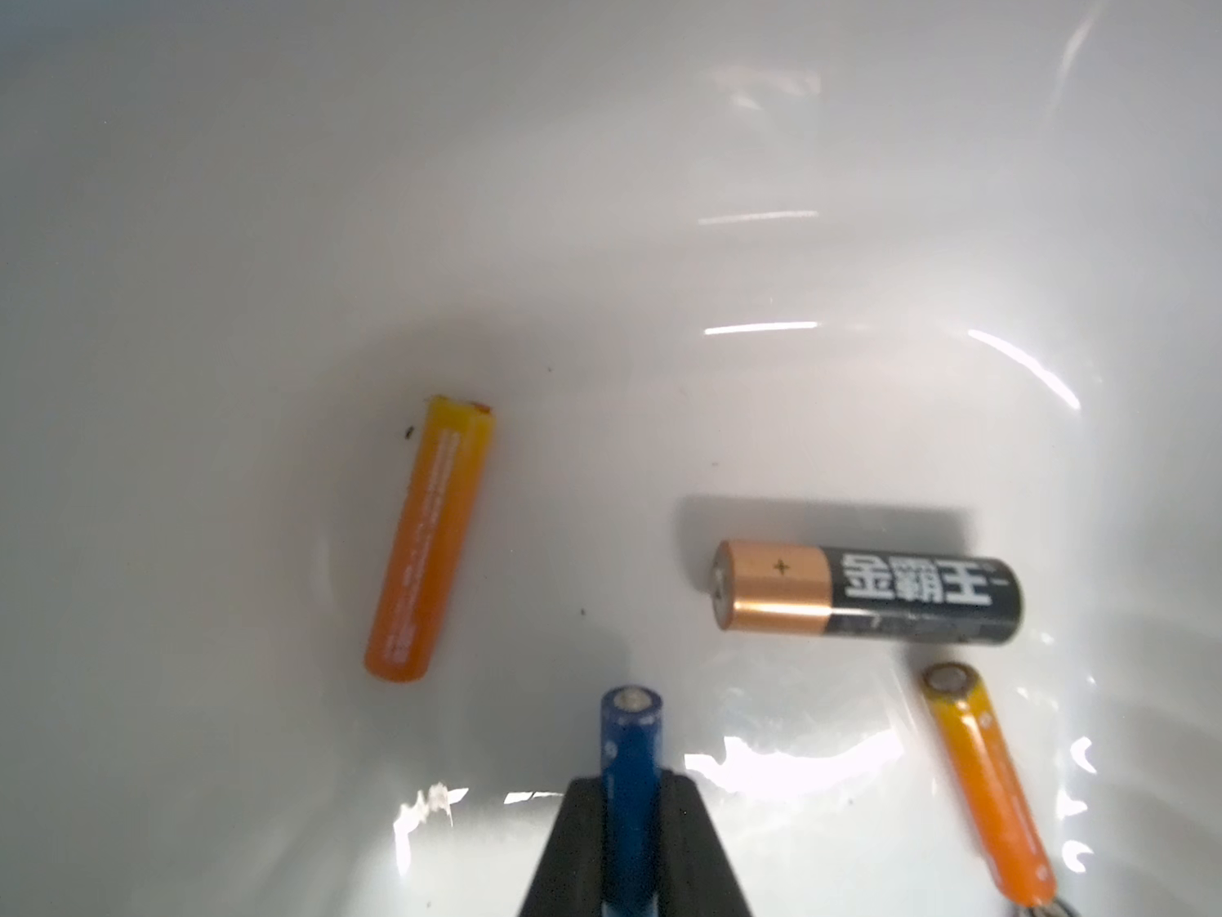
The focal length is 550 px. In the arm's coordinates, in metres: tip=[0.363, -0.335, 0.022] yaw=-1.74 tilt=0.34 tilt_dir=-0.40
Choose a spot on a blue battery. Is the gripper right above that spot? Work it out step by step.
Blue battery: at (633, 708)
Going straight down, the gripper lands at: (631, 782)
Error right in the image ≈ 0.000 m
Error up in the image ≈ 0.015 m
Image right, in the arm's axes = (cos(yaw), sin(yaw)) = (cos(-1.74), sin(-1.74)) = (-0.168, -0.986)
Image up, in the arm's axes = (-sin(yaw), cos(yaw)) = (0.986, -0.168)
Move = error right × image right + error up × image up = 0.000 × (-0.168, -0.986) + 0.015 × (0.986, -0.168) = (0.015, -0.003) m
Target = tip + move = (0.363, -0.335) + (0.015, -0.003) = (0.378, -0.338) m
Length of the move = √(0.015² + (-0.003)²) = 0.015 m
Lined up (within 0.02 m)? 0.015 < 0.02, so yes
